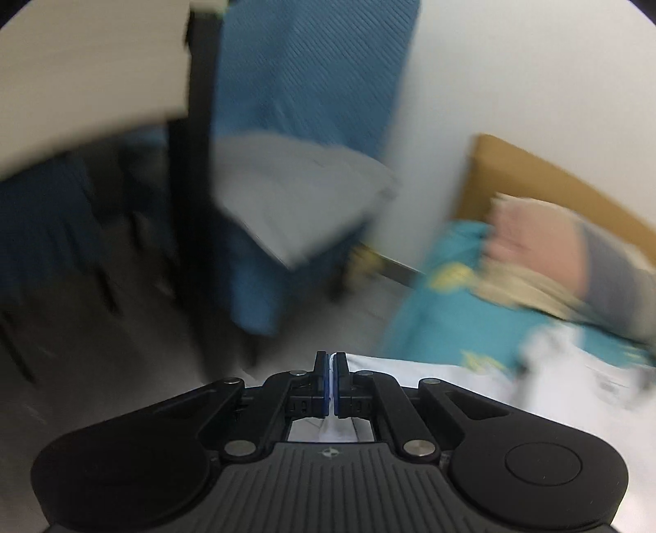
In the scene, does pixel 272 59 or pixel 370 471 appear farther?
pixel 272 59

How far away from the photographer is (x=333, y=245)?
67.4 centimetres

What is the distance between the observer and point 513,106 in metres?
0.636

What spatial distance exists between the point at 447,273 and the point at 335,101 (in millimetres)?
556

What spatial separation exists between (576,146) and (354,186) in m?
0.662

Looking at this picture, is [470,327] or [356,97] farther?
[356,97]

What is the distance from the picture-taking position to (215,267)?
0.523 meters

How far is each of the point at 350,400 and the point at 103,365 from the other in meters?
0.841

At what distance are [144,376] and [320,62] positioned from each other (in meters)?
0.959

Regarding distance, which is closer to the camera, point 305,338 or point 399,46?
point 399,46

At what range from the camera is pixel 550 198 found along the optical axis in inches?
22.21

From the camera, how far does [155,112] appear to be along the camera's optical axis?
0.241 meters

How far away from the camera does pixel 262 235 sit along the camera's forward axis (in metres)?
0.427

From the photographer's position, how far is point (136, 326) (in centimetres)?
75.4

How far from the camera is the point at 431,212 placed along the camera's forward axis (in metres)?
0.913

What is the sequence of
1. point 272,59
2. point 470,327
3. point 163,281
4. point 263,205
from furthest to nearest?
point 163,281 > point 272,59 > point 263,205 > point 470,327

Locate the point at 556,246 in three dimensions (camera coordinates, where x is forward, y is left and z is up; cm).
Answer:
(39.5, -36.1, 6.1)

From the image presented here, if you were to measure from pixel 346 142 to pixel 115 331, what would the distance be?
33.17 inches

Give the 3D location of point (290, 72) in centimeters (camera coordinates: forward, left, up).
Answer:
(74.0, 12.7, 62.8)

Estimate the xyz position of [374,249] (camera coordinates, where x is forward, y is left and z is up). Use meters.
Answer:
(1.072, -0.147, 0.121)

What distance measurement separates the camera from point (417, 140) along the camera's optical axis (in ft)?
2.737

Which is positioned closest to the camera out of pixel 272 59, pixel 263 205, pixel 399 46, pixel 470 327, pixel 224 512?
pixel 224 512

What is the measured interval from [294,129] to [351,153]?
0.239 metres
